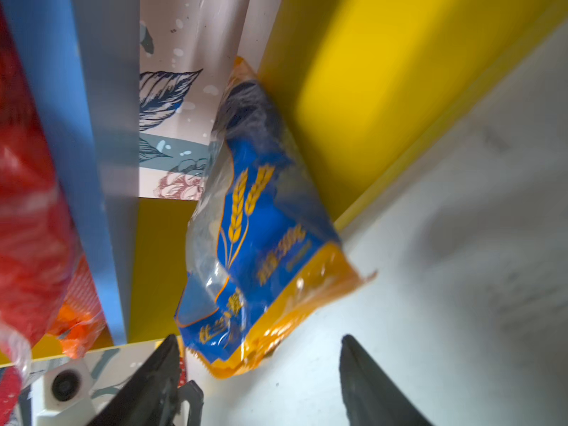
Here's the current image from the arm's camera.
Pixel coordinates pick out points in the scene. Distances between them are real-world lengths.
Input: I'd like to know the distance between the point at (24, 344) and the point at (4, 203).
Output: About 8.1 centimetres.
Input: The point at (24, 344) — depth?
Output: About 9.7 centimetres.
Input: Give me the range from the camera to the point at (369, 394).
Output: About 7.3 centimetres.
